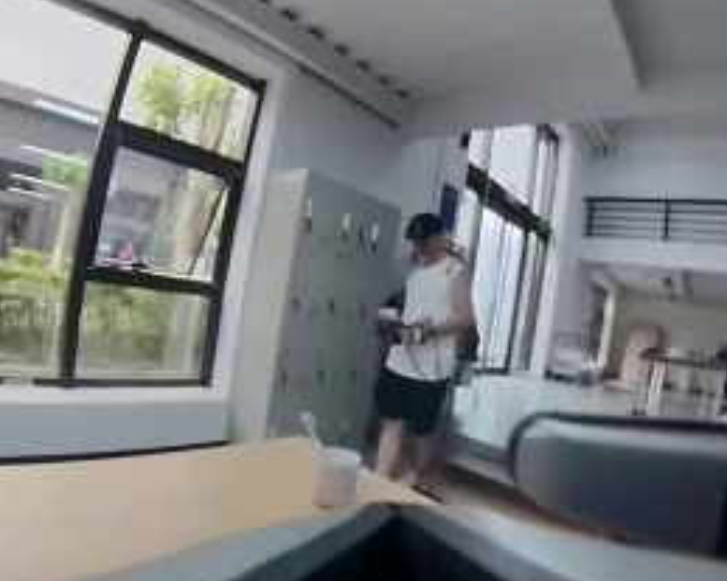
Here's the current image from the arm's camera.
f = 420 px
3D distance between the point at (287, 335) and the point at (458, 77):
86.5 inches
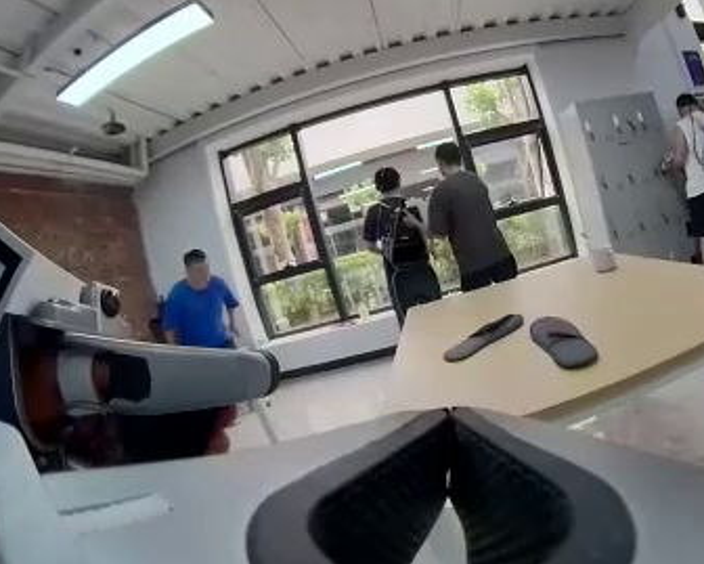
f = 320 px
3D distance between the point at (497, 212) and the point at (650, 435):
96.9 inches
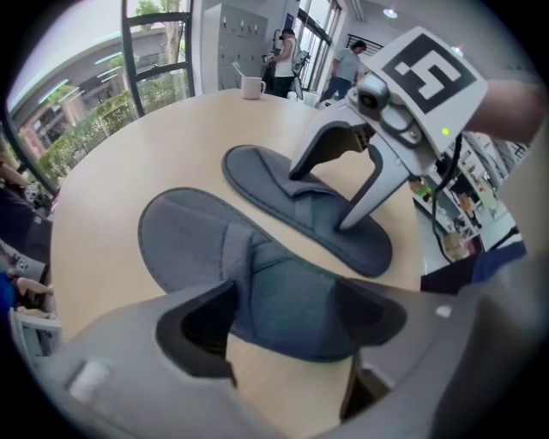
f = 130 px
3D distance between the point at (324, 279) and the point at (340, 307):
1.0 inches
